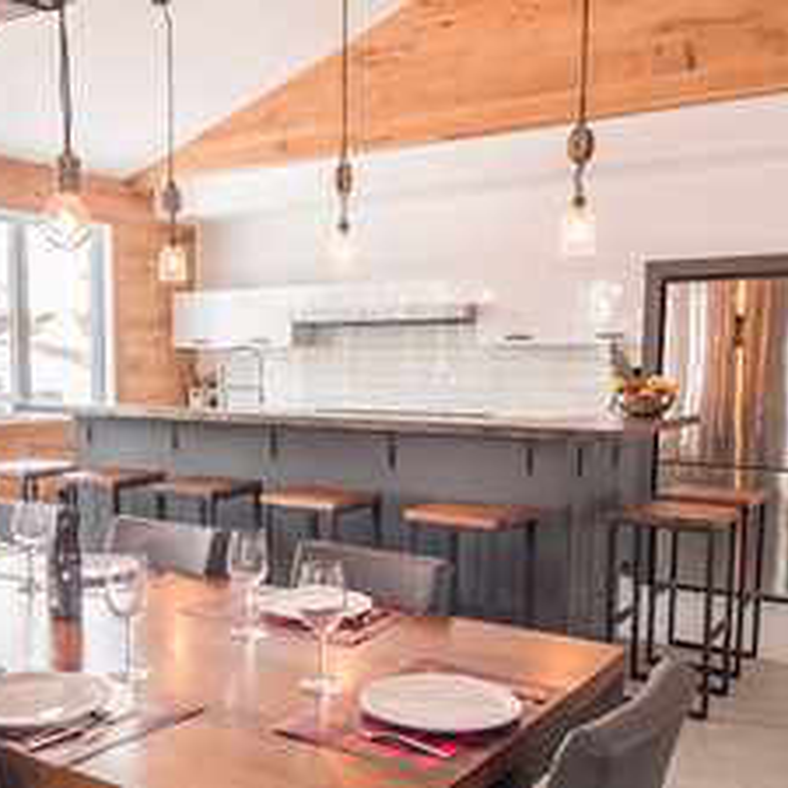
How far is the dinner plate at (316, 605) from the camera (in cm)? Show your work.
Opposite edges: (259, 608), (372, 601)
Real size ~ 24.8 cm
Apparent size = sqrt((372 - 259)**2 + (608 - 601)**2) = 113 px
Focal length ~ 930 px
Depth = focal length * real size / apparent size = 930 * 24.8 / 113 = 204.1 cm
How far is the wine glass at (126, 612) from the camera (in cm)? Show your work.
Opposite edges: (128, 554), (122, 682)
Real size ~ 23.4 cm
Apparent size = sqrt((128 - 122)**2 + (682 - 554)**2) = 128 px
Depth = focal length * real size / apparent size = 930 * 23.4 / 128 = 170.0 cm
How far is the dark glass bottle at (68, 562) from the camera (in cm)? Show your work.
Opposite edges: (64, 505), (67, 620)
Real size ~ 24.5 cm
Apparent size = sqrt((67 - 64)**2 + (620 - 505)**2) = 115 px
Depth = focal length * real size / apparent size = 930 * 24.5 / 115 = 198.1 cm
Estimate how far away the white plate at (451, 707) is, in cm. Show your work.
Opposite edges: (357, 698), (524, 707)
Real size ~ 26.9 cm
Apparent size = sqrt((524 - 357)**2 + (707 - 698)**2) = 167 px
Depth = focal length * real size / apparent size = 930 * 26.9 / 167 = 149.8 cm
